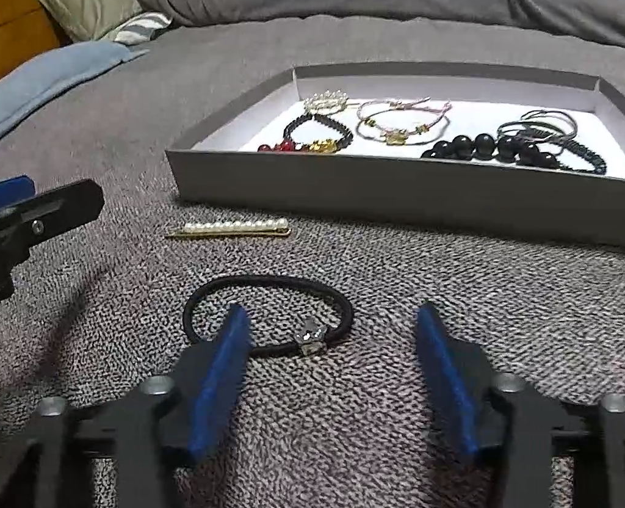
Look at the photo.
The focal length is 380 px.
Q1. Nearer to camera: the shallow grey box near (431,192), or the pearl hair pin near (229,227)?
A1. the shallow grey box

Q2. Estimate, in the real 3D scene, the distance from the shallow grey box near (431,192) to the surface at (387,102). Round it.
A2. 7 inches

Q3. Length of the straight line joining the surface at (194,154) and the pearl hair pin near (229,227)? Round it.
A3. 2 inches

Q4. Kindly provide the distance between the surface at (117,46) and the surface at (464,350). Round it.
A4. 38 inches

